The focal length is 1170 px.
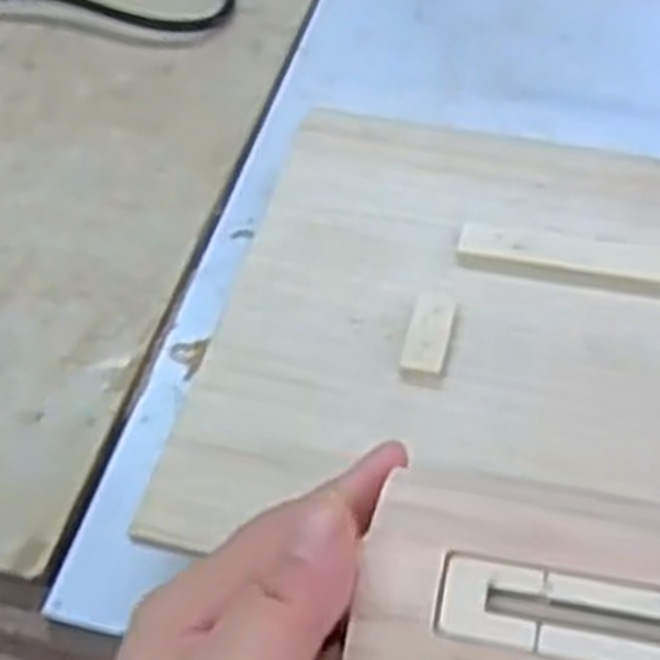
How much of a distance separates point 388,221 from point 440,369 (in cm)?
7.2

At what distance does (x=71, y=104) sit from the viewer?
0.574 metres

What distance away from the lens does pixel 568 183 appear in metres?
0.472

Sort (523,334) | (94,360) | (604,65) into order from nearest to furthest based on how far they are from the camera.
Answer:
(523,334)
(94,360)
(604,65)

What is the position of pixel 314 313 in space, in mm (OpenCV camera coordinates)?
(-6, -7, 455)

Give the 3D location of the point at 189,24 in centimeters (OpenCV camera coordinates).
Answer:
(-7.3, -15.8, 59.6)

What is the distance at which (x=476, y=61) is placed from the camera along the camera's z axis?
57.5 centimetres

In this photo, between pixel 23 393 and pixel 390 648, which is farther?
pixel 23 393

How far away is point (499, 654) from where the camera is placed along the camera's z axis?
249mm

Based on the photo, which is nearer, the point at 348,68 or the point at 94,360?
the point at 94,360

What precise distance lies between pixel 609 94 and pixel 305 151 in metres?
0.158

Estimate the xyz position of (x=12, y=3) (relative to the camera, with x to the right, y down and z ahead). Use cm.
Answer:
(-16.9, -17.4, 61.7)

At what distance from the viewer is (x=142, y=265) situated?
507mm

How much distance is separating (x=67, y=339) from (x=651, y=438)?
23.6cm

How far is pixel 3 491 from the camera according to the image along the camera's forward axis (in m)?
0.447

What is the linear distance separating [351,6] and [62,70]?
0.151m

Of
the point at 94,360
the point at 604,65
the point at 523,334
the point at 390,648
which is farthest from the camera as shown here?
the point at 604,65

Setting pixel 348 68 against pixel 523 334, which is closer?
pixel 523 334

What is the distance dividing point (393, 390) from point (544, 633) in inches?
7.46

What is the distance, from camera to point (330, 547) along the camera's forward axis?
0.249 m

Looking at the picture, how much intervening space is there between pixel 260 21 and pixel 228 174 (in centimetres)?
10.3

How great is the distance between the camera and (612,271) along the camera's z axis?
17.55 inches

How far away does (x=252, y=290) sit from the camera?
0.463m
